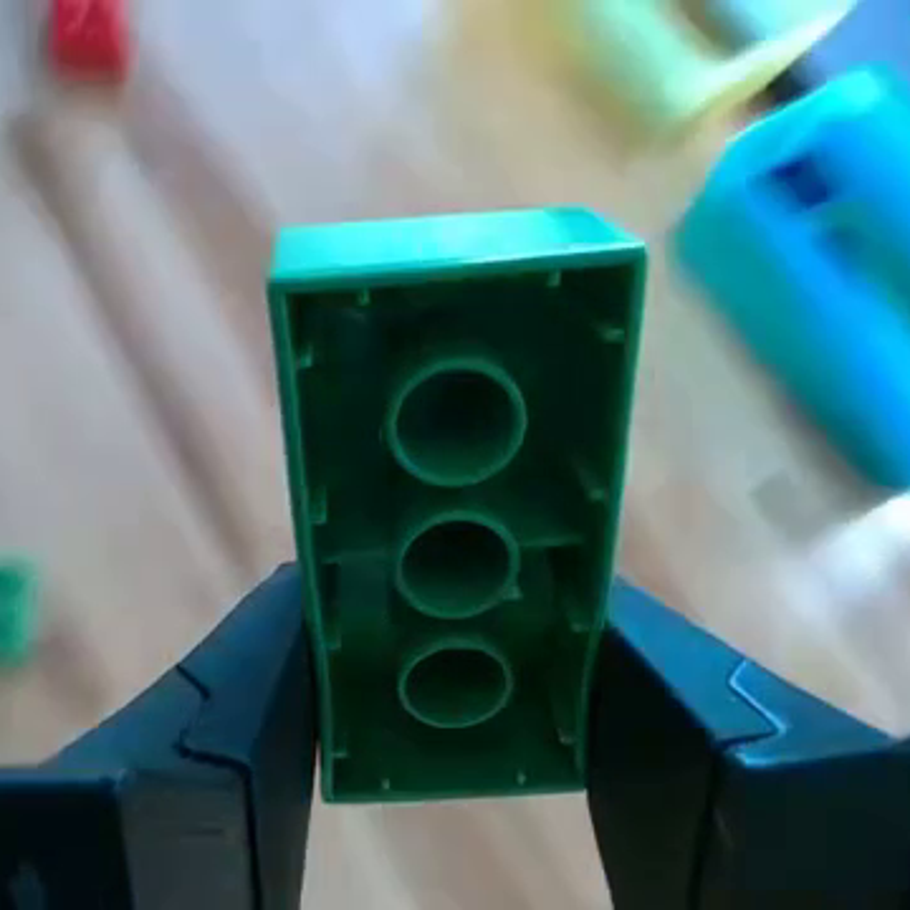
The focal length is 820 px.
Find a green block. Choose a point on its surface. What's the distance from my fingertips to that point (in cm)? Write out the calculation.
Where the fingertips would meet: at (437, 596), depth ≈ 10.9 cm
Green block: at (456, 319), depth ≈ 7.9 cm
Ahead = object depth - fingertip depth = 7.9 - 10.9 = -3.0 cm
Right of the fingertips ≈ -0.1 cm
Down from the fingertips ≈ -3.2 cm
Total distance = √(ahead² + right² + down²) = √((-3.0)² + (-0.1)² + (-3.2)²) = 4.4 cm
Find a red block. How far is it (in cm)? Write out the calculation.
Location: (79, 39)
Edges: (49, 39), (125, 39)
Size in pixels = 125 - 49 = 76 px
Actual size ≈ 3.2 cm
Depth = focal length × actual size / size in pixels = 820 × 3.2 / 76 = 34.5 cm
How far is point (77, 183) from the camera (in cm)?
35.4
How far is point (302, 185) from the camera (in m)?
0.383
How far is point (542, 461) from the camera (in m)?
0.086
